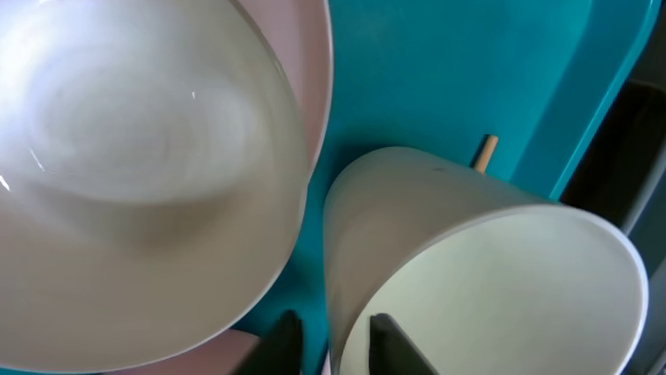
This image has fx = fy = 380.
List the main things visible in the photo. There is a pale bowl, a white cup, a pink dish under the bowl, a blue tray, the end of a thin wooden stick, and dark gripper tips.
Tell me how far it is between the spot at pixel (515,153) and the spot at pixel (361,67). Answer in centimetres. The vector from the spot at pixel (515,153) to the spot at pixel (361,67) has a length of 7.7cm.
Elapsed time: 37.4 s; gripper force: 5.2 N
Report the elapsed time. The elapsed time is 37.4 s.
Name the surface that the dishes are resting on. A blue tray
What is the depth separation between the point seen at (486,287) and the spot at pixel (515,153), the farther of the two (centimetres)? The depth gap between the point seen at (486,287) and the farther spot at pixel (515,153) is 3.2cm.
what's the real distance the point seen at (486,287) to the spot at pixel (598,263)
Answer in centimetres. The point seen at (486,287) and the spot at pixel (598,263) are 4.5cm apart.
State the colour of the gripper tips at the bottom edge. The gripper tips are black.
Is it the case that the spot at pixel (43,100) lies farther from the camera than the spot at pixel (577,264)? yep
